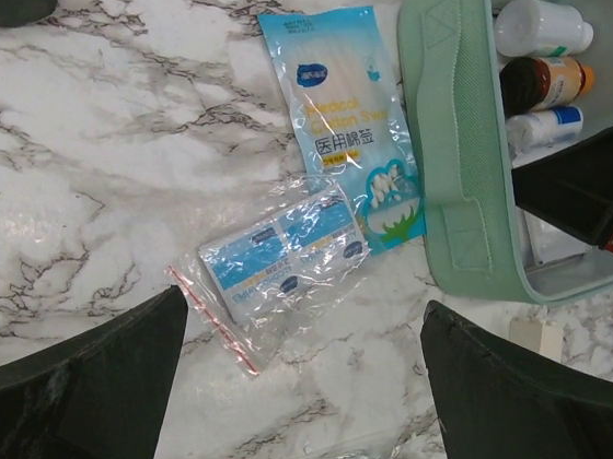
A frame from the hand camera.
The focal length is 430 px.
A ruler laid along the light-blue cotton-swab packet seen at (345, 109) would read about 6.8 inches.
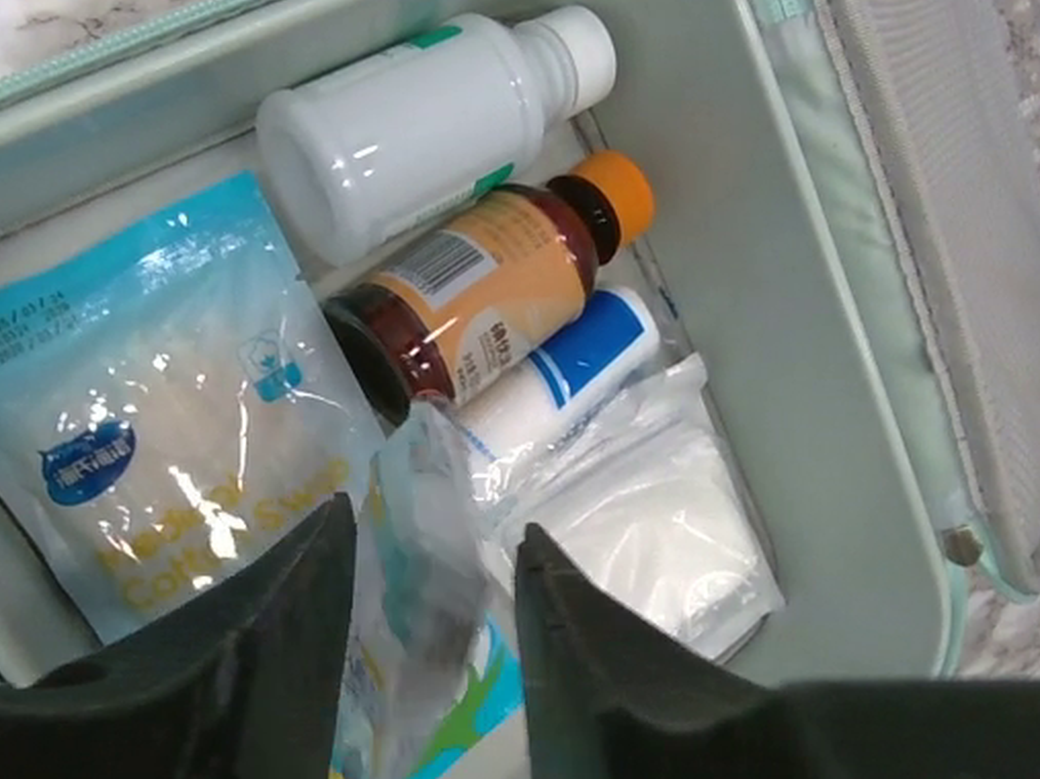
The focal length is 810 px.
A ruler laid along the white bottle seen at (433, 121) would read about 4.1 inches.
